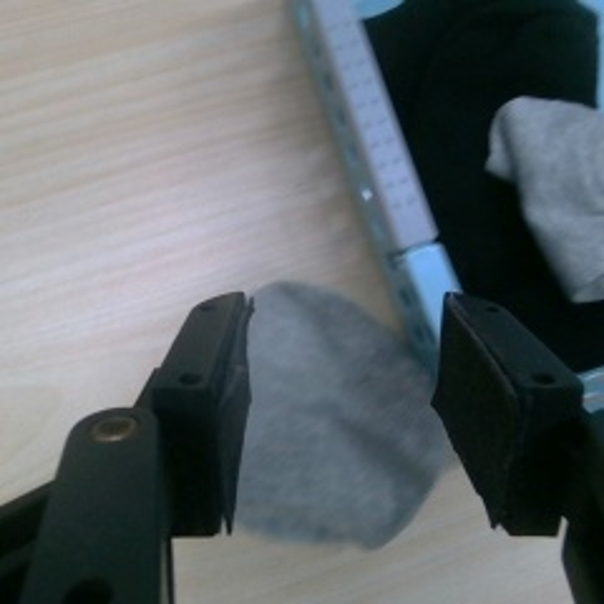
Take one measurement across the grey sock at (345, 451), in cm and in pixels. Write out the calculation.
Actual size ≈ 9.4 cm
Edge pixels: (339, 540), (355, 309)
Size in the image = √((355 − 339)² + (540 − 309)²) = 232 px
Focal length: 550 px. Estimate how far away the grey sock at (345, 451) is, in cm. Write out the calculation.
Distance from the camera = focal length × actual size ÷ size in the image = 550 × 9.4 ÷ 232 = 22.3 cm
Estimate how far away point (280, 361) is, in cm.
22.1
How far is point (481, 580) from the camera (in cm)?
22.8
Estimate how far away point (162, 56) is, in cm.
22.9
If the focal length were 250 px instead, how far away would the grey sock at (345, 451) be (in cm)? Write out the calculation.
Distance from the camera = focal length × actual size ÷ size in the image = 250 × 9.4 ÷ 232 = 10.1 cm
